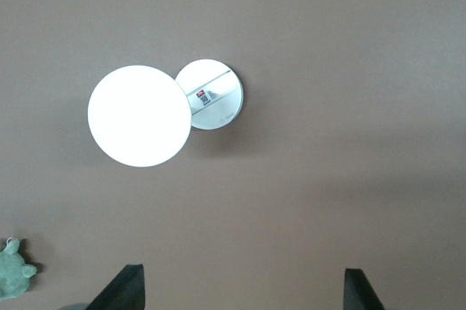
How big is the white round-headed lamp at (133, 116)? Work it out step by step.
True size ≈ 11.7 cm
Opposite edges: (88, 116), (190, 116)
Size in pixels = 190 - 88 = 102 px
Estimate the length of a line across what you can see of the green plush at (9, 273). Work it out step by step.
True size ≈ 10.6 cm
Opposite edges: (9, 239), (9, 297)
Size in pixels = 297 - 239 = 58 px
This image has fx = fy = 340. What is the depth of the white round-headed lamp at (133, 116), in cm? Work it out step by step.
Distance from the camera = focal length · true size / size in pixels = 340 · 11.7 / 102 = 39.0 cm
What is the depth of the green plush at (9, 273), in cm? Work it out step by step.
Distance from the camera = focal length · true size / size in pixels = 340 · 10.6 / 58 = 62.1 cm
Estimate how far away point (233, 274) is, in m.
0.664
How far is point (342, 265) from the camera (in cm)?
65.7
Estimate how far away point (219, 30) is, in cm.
58.8
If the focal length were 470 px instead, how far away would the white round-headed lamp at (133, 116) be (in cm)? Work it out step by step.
Distance from the camera = focal length · true size / size in pixels = 470 · 11.7 / 102 = 53.9 cm
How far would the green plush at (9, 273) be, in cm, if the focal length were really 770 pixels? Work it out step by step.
Distance from the camera = focal length · true size / size in pixels = 770 · 10.6 / 58 = 140.7 cm
